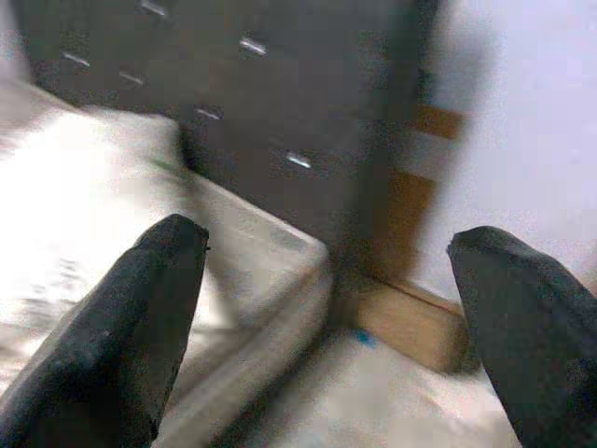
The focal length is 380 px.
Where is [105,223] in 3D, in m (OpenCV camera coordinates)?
(-0.262, 0.003, 0.517)

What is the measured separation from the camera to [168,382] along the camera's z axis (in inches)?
3.13

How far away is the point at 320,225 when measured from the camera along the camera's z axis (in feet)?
2.618

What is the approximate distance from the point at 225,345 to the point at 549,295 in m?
0.547

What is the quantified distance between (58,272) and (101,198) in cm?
12.6

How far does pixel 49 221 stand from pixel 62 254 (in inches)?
2.22

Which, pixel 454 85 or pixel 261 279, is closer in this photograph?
pixel 261 279

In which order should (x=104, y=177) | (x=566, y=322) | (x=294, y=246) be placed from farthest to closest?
(x=294, y=246), (x=104, y=177), (x=566, y=322)

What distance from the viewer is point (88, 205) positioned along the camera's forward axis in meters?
0.534

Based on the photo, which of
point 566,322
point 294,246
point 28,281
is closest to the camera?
point 566,322

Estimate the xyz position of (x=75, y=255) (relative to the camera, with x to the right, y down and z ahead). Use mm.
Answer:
(-283, 43, 481)

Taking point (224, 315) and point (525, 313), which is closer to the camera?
point (525, 313)

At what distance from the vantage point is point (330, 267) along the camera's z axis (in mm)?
806

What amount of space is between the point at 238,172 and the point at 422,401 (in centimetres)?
71.4

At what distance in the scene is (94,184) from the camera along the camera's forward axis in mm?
572

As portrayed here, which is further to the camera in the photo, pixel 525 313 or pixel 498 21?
pixel 498 21

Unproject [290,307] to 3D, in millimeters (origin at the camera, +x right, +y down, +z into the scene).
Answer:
(-15, 158, 699)

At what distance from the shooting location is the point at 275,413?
33.88 inches

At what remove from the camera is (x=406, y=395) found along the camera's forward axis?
94.6 centimetres

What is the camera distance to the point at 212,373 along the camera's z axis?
1.813 ft

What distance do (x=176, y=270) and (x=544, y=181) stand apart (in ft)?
3.261

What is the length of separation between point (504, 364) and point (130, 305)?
0.249 ft

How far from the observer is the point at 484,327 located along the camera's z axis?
8.9 cm
